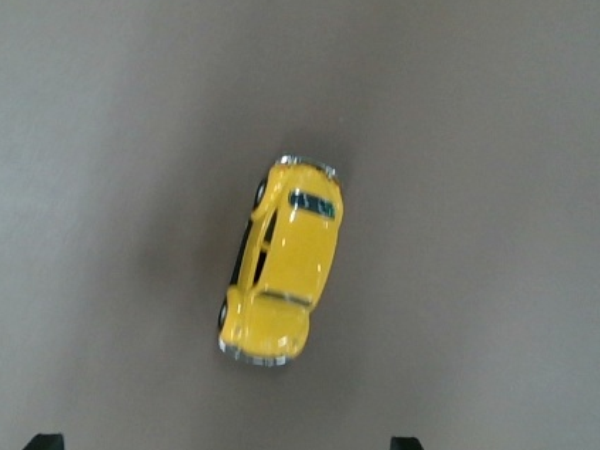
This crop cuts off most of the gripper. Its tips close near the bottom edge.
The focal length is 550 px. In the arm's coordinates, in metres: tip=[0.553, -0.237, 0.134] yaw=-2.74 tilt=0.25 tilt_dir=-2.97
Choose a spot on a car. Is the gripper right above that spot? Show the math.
Car: at (284, 260)
Going straight down, the gripper lands at: (182, 320)
Offset right in the image ≈ 0.048 m
Offset up in the image ≈ 0.035 m
Image right, in the arm's axes = (cos(yaw), sin(yaw)) = (cos(-2.74), sin(-2.74)) = (-0.920, -0.391)
Image up, in the arm's axes = (-sin(yaw), cos(yaw)) = (0.391, -0.920)
Move = offset right × image right + offset up × image up = 0.048 × (-0.920, -0.391) + 0.035 × (0.391, -0.920) = (-0.030, -0.051) m
Goal = tip + move = (0.553, -0.237) + (-0.030, -0.051) = (0.523, -0.288) m
Length of the move = √((-0.030)² + (-0.051)²) = 0.059 m
Lined up (within 0.02 m)? 0.059 ≥ 0.02, so no
